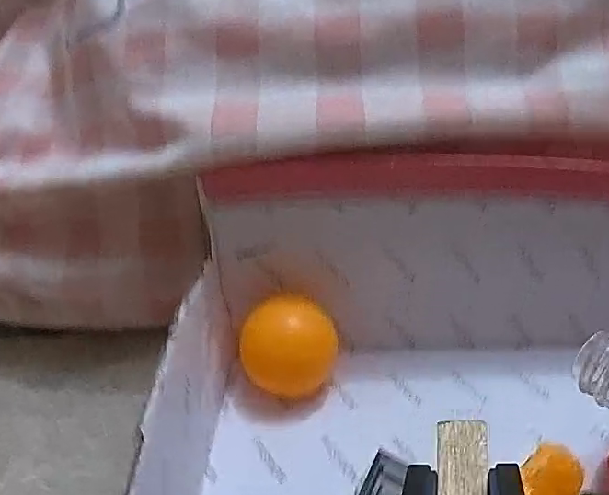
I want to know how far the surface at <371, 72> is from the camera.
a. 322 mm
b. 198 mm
b. 198 mm
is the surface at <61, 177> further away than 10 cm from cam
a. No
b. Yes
b. Yes
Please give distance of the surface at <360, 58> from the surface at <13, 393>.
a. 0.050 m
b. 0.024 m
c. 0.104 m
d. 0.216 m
d. 0.216 m
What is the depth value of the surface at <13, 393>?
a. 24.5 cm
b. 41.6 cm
a. 24.5 cm
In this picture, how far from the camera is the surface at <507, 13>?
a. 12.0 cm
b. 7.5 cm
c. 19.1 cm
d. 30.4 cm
c. 19.1 cm
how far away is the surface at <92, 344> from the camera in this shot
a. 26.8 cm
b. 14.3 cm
a. 26.8 cm
